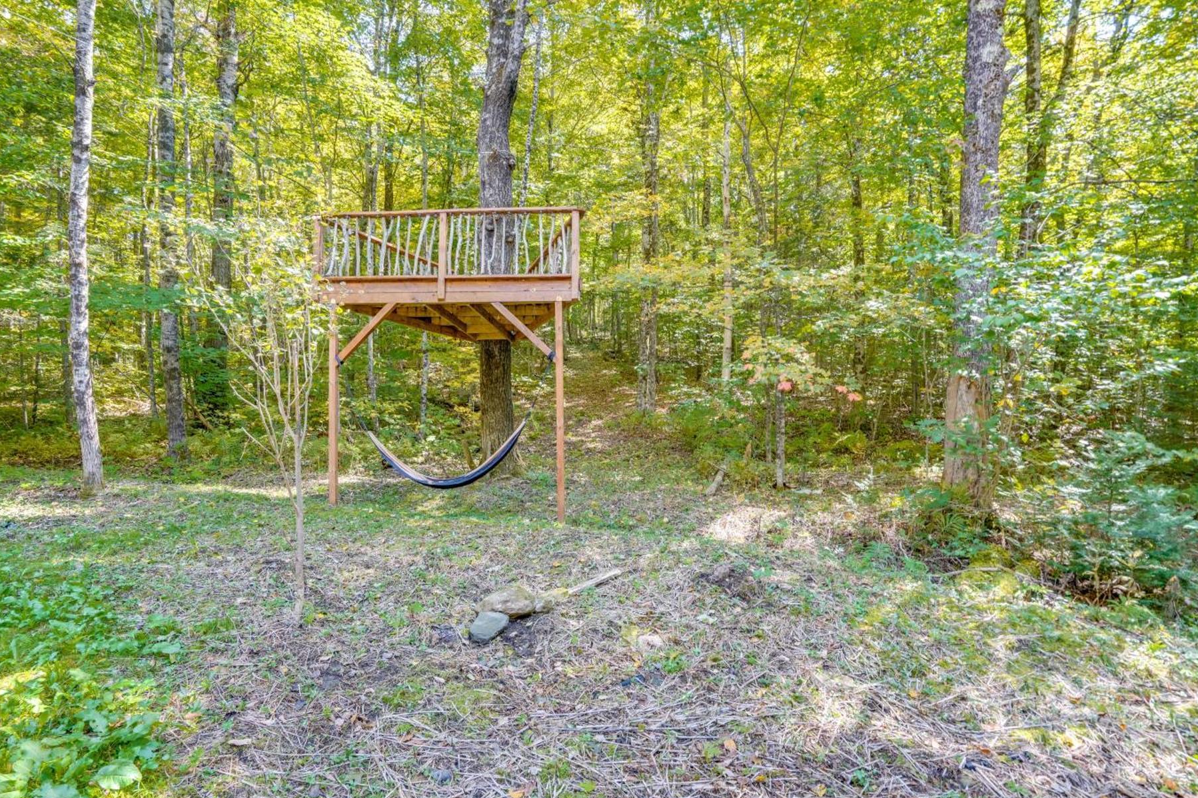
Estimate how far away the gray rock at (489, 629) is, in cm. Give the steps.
Edge pixels: (469, 626), (507, 626)
Physical span ≈ 17.4 cm
Apparent span = 507 − 469 = 38 px
Focal length ≈ 540 px
Depth = focal length × physical span ÷ apparent span = 540 × 17.4 ÷ 38 = 247.3 cm
